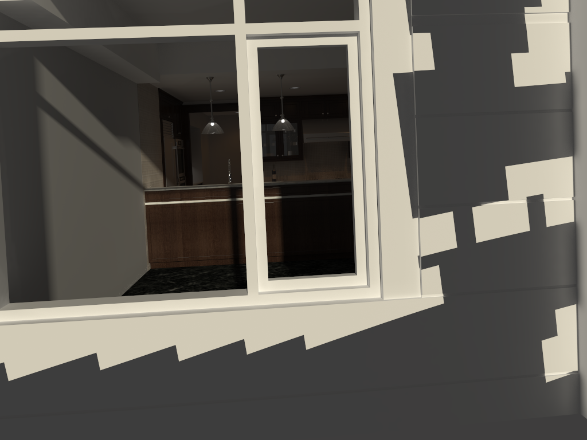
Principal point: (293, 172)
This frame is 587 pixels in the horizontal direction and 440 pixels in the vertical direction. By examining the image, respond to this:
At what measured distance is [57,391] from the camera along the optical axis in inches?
113

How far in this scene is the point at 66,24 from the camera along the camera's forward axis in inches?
145

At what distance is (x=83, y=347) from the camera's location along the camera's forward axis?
288 cm

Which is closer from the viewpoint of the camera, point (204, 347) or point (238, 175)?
point (204, 347)

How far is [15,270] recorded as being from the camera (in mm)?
3351

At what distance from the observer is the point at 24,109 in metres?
3.58

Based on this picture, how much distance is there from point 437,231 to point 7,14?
3.11 m

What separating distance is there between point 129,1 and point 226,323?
335cm

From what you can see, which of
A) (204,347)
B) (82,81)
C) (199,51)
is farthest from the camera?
(199,51)

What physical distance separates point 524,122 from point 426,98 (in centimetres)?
62

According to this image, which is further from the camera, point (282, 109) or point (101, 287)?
point (282, 109)

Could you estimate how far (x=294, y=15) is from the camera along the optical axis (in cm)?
559

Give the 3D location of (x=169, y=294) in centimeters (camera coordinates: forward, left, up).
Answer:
(310, 76, -75)

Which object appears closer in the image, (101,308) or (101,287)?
(101,308)

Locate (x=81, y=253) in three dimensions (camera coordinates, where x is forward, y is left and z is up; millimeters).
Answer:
(4482, 1881, -721)

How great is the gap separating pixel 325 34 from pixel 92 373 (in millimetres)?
2397

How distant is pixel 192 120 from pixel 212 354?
8400 millimetres

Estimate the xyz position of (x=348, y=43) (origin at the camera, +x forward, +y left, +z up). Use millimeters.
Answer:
(3062, -331, 777)

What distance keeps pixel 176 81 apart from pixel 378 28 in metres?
4.83

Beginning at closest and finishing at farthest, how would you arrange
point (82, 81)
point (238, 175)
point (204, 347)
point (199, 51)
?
point (204, 347)
point (82, 81)
point (199, 51)
point (238, 175)

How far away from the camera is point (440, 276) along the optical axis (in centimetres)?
301

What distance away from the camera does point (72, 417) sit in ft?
9.48

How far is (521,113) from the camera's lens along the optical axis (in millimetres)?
3034
